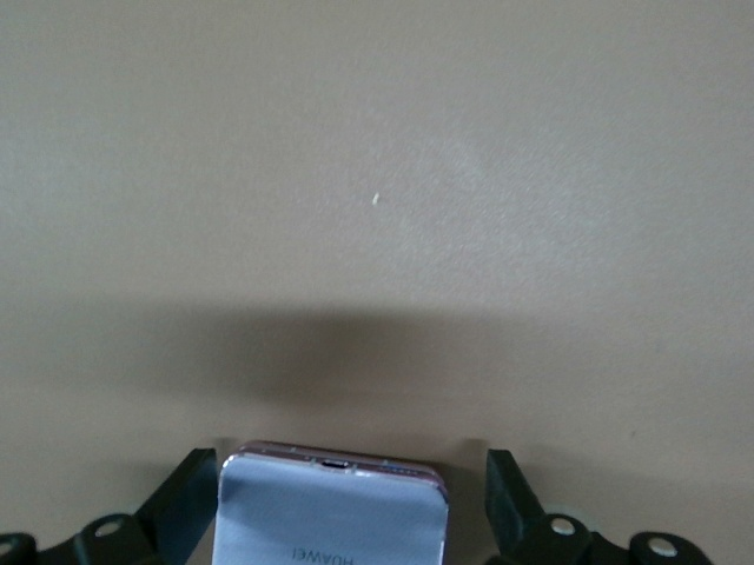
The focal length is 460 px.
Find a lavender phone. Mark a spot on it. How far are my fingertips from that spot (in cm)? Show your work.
Where the fingertips would meet: pixel (352, 460), depth ≈ 16.4 cm
Lavender phone: pixel (297, 505), depth ≈ 14.4 cm
Ahead = object depth - fingertip depth = 14.4 - 16.4 = -2.0 cm
Right of the fingertips ≈ -1.6 cm
Down from the fingertips ≈ 0.7 cm
Distance = sqrt(ahead^2 + right^2 + down^2) = sqrt((-2.0)^2 + (-1.6)^2 + 0.7^2) = 2.7 cm
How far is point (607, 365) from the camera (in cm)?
15.4
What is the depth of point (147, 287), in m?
0.158
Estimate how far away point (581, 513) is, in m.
0.156
